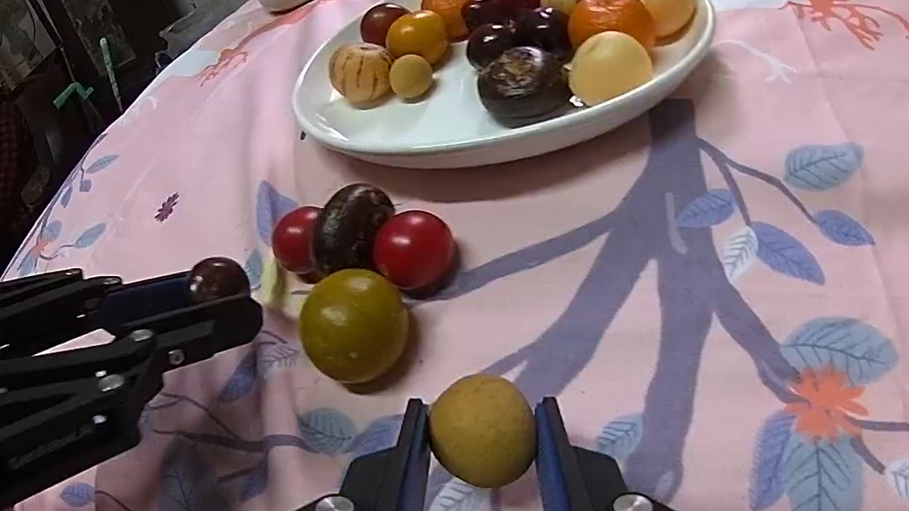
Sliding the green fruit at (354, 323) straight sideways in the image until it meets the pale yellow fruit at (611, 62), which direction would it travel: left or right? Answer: right
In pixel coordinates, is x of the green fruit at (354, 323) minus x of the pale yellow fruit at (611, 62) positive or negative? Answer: negative
